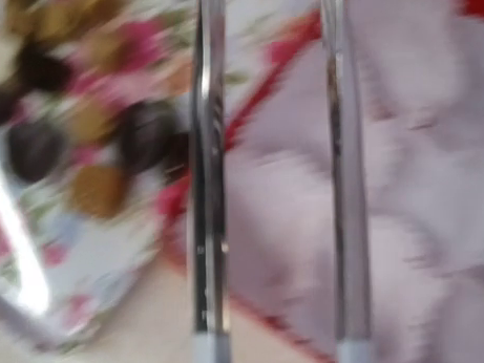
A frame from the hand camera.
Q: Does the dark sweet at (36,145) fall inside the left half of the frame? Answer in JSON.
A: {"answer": "yes"}
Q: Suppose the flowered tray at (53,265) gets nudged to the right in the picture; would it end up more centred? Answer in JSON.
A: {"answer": "yes"}
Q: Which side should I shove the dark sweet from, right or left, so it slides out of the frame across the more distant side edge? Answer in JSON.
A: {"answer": "left"}
